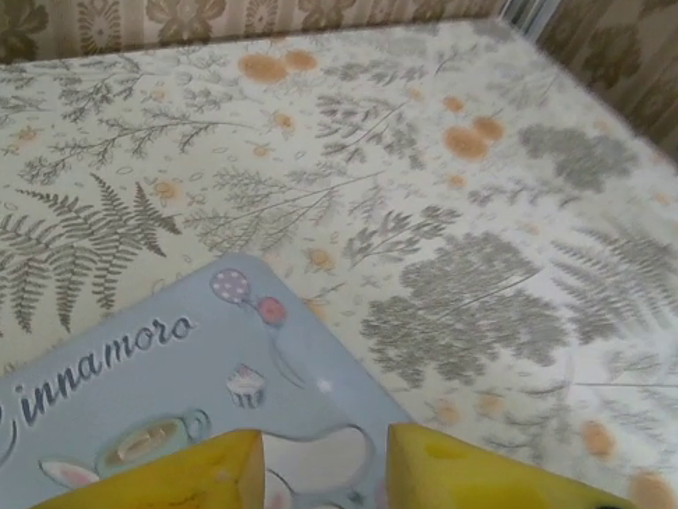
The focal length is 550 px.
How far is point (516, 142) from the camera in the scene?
0.488 metres

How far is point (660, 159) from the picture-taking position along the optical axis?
0.538 metres

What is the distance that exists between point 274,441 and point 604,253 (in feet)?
1.099

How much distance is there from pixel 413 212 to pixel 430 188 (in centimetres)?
3.4

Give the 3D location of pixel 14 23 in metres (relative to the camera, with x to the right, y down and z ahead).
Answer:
(-0.229, -0.164, 0.371)

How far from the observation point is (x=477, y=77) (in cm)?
54.3

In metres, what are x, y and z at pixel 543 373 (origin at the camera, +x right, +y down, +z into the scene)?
(0.125, 0.073, 0.337)

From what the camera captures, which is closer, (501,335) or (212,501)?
(212,501)

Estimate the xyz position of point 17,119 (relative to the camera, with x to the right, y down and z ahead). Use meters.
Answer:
(-0.210, -0.089, 0.344)

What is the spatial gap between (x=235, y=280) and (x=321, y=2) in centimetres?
37.7

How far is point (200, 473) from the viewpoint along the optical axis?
0.074 meters

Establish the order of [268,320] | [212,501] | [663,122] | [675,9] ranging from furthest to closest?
1. [663,122]
2. [675,9]
3. [268,320]
4. [212,501]

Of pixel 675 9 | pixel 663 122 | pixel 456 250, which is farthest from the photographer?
pixel 663 122

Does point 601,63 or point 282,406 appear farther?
point 601,63

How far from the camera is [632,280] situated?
1.361ft

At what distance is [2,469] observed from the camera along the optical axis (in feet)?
0.520

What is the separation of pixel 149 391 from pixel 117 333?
0.026 m

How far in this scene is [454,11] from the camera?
24.41 inches

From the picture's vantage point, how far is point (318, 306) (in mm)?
321

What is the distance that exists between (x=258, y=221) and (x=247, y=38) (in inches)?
9.02

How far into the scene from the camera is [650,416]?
340 mm

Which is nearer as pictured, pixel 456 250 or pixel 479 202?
pixel 456 250

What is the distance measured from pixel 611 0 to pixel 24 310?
641 millimetres
